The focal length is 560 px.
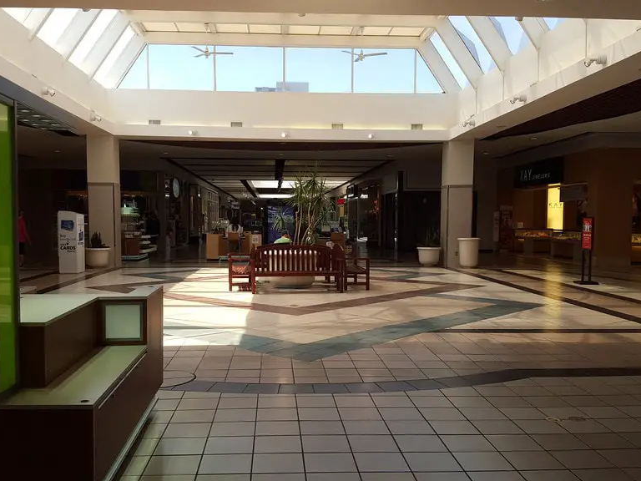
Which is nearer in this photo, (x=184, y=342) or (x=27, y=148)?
(x=184, y=342)

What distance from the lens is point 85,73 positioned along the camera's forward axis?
40.1 ft

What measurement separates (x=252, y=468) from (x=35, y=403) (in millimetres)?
1128

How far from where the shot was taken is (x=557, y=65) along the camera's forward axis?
29.9 ft

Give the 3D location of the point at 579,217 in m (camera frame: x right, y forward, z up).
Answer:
(7.79, 16.77, 0.69)

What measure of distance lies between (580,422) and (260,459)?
1959mm

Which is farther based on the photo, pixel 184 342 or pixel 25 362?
pixel 184 342

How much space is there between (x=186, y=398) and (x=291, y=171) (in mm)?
20553

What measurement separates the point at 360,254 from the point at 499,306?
1125 centimetres

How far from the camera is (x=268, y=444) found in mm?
3047

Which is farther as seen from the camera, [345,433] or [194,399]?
[194,399]

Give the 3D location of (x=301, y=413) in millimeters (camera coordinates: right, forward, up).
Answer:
(-118, 3530, -1091)

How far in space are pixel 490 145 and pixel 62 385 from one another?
15962mm

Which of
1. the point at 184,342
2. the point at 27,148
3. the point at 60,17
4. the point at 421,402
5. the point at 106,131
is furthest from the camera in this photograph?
the point at 27,148

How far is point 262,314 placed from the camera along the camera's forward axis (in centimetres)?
710

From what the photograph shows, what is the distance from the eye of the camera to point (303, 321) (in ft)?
21.6

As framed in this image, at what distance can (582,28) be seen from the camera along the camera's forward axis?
823cm

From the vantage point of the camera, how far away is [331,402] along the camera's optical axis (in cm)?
376

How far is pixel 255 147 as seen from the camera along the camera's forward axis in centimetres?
1538

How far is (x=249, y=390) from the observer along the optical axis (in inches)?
158

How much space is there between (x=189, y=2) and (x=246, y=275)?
479 cm

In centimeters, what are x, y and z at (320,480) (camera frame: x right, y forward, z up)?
(0, 263, -113)

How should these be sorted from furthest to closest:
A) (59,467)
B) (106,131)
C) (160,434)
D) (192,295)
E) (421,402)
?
(106,131) > (192,295) > (421,402) > (160,434) > (59,467)
